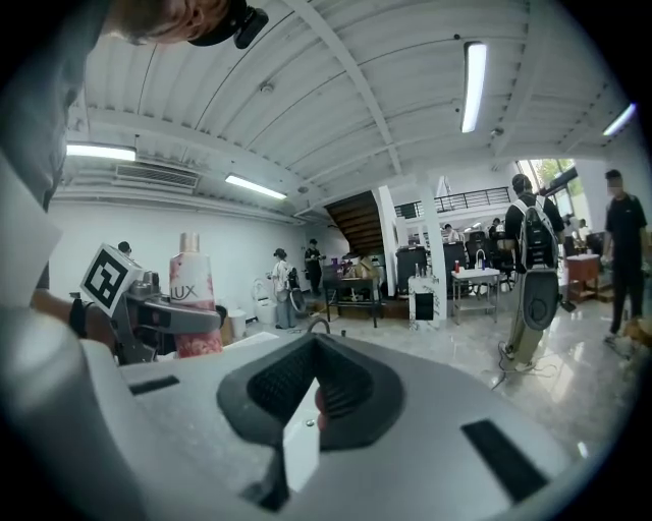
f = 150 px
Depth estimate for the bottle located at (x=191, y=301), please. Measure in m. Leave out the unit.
0.16
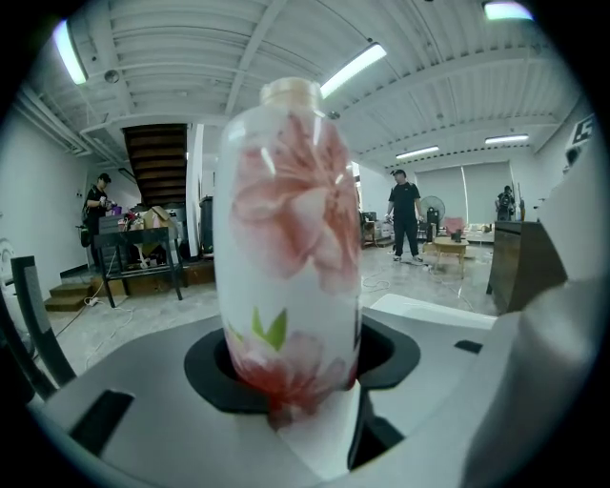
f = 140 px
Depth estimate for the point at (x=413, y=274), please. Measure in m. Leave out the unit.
1.86
